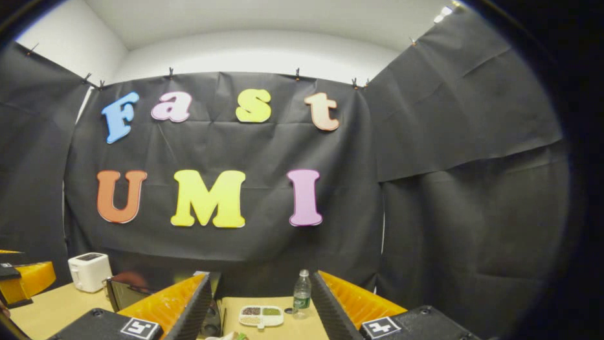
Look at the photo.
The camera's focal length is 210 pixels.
The spot at (205, 65) has a depth from the camera of one hundred twenty-one centimetres.
The camera's distance to the spot at (379, 239) is greater than its distance to the spot at (155, 208) by twenty-one centimetres.
The distance separating the spot at (223, 166) and the spot at (379, 239) is roughly ninety-four centimetres.
The spot at (230, 157) appears at a camera distance of one hundred three centimetres.
From the viewpoint of this photo, the spot at (254, 136) is one hundred nine centimetres away.
